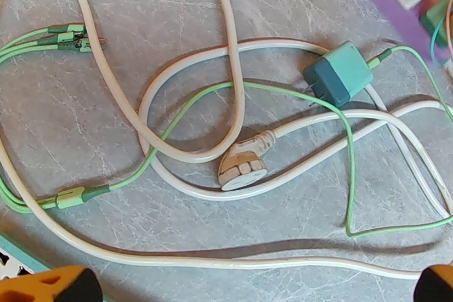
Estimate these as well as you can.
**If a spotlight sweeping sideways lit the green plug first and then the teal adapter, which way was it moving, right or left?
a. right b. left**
b

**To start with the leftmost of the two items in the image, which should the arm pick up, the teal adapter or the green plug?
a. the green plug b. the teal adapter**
b

